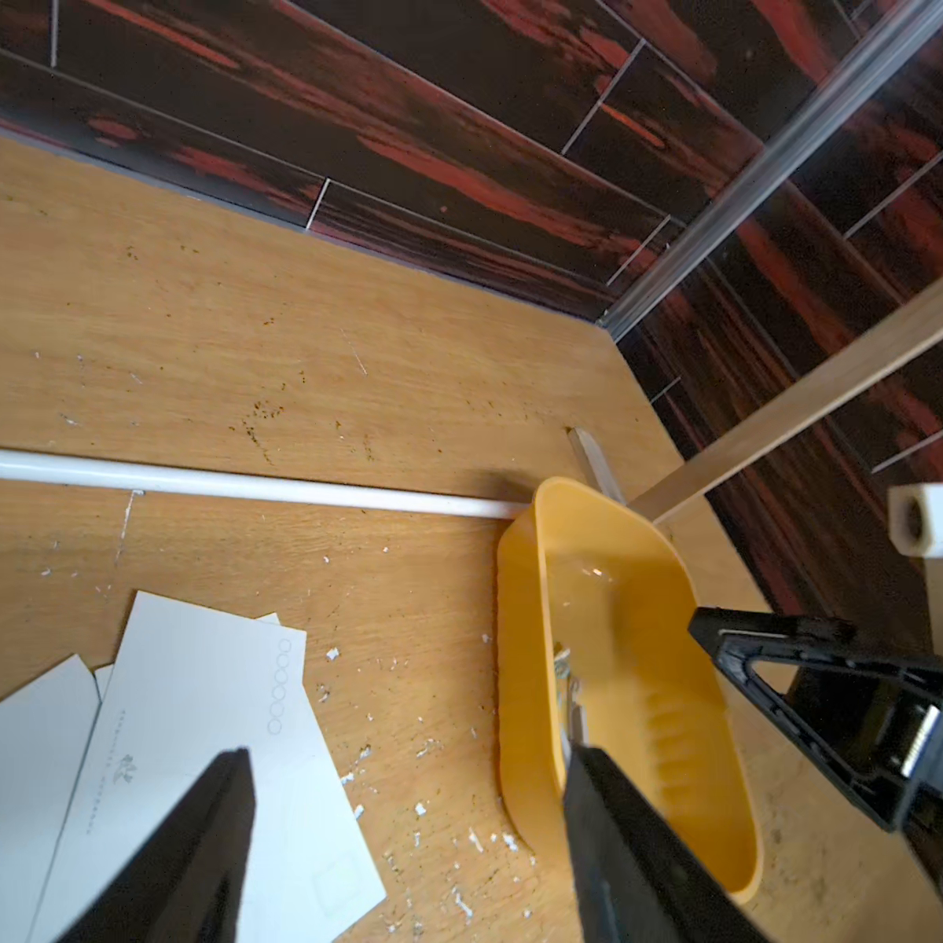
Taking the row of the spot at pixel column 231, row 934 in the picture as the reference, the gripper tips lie above it.
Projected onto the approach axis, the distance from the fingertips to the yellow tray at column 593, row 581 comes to 30.4 cm.
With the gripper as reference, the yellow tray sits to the right.
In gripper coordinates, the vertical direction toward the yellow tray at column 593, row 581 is down.
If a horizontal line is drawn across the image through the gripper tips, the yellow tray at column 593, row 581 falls above it.
